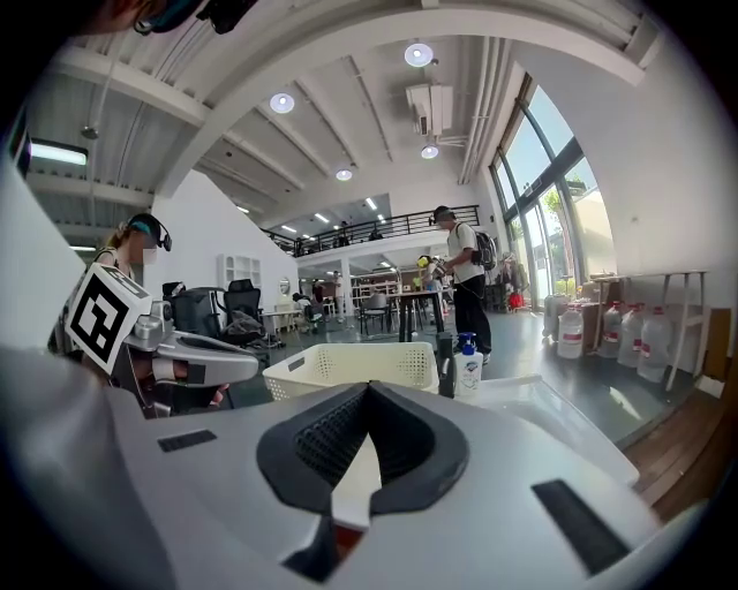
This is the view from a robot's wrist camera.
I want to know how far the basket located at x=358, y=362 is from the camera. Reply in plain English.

I'd say 1.7 feet.

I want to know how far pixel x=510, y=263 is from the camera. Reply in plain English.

I'd say 11.7 feet.

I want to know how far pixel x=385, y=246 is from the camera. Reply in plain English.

I'd say 19.9 feet.

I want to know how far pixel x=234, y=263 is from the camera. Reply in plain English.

I'd say 10.0 feet.

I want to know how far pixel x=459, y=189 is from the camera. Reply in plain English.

I'd say 17.4 feet.

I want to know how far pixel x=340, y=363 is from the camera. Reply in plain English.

I'd say 1.7 feet.

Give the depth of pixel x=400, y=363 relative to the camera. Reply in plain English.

1.5 feet.

